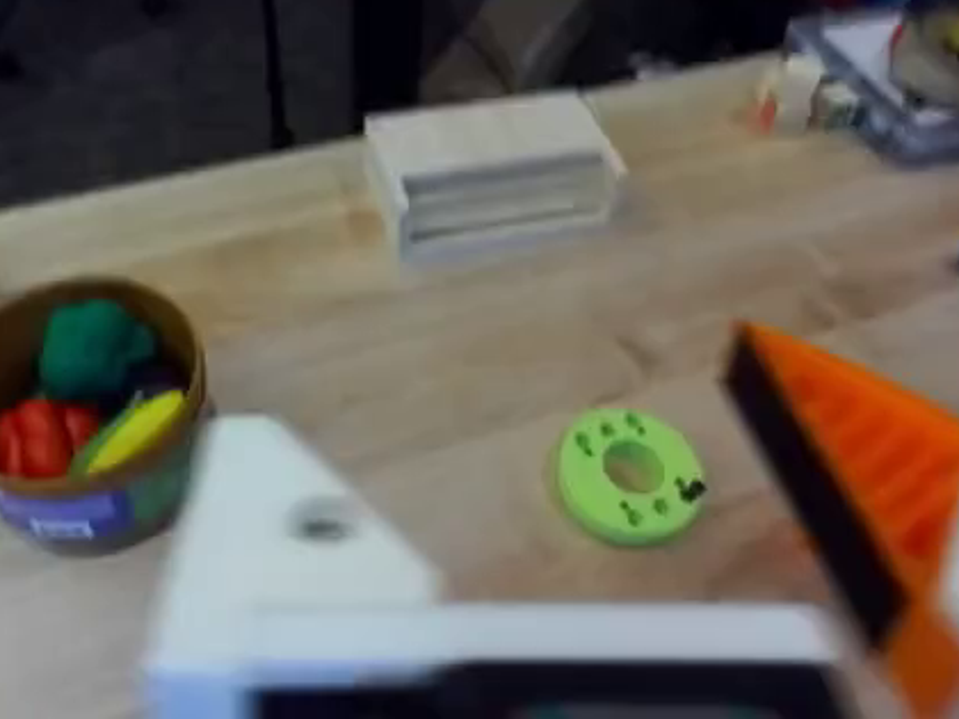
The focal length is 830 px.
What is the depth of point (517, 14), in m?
2.34
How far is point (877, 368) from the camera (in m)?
0.59
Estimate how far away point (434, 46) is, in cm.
242.6
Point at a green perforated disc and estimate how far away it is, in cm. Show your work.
Position in the image: (626, 464)
Opposite edges: (555, 477), (704, 477)
Span in pixels = 704 − 555 = 149 px
True span ≈ 9.1 cm
Depth = focal length × true span / span in pixels = 830 × 9.1 / 149 = 50.7 cm
